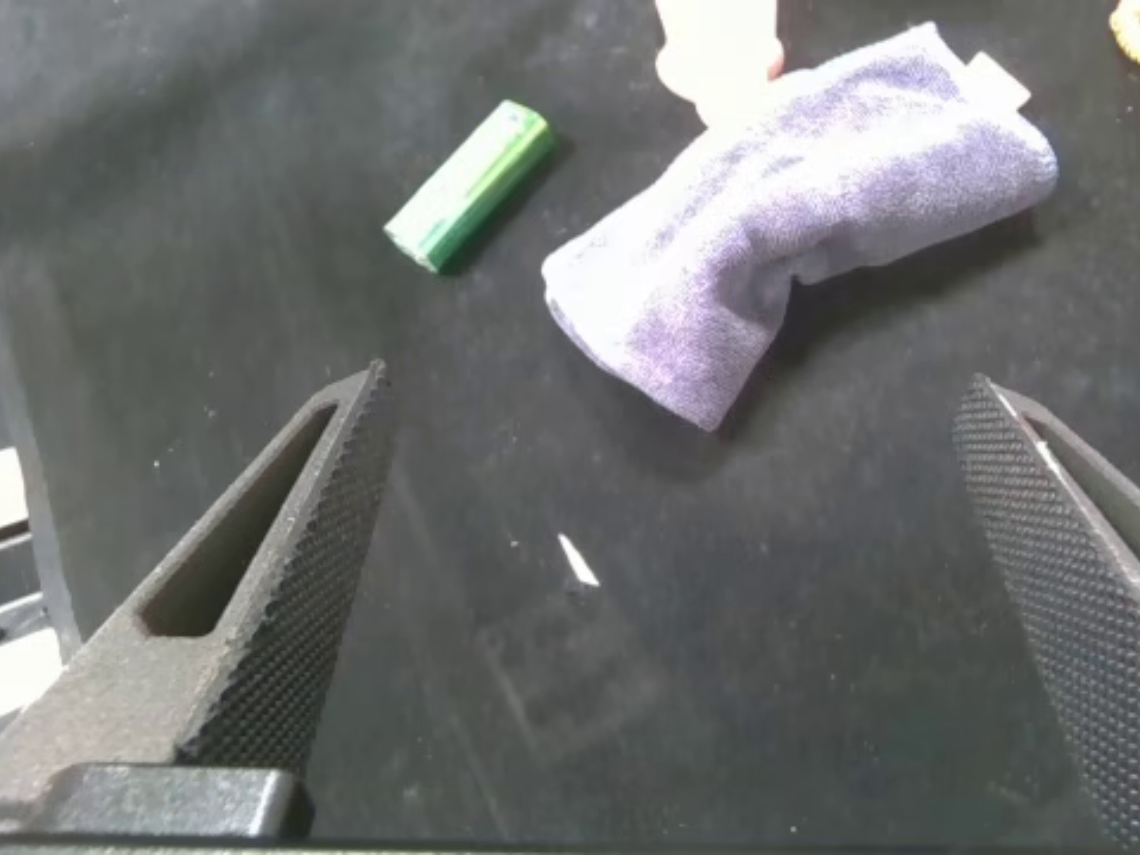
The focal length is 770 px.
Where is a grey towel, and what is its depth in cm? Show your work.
Position in the image: (877, 162)
Edge pixels: (596, 360), (977, 93)
Size in pixels = √((977 - 596)² + (360 - 93)²) = 465 px
Real size ≈ 16.0 cm
Distance from the camera = focal length · real size / size in pixels = 770 · 16.0 / 465 = 26.5 cm
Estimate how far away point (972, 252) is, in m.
0.271
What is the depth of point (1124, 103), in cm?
27.7
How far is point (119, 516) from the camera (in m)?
0.331
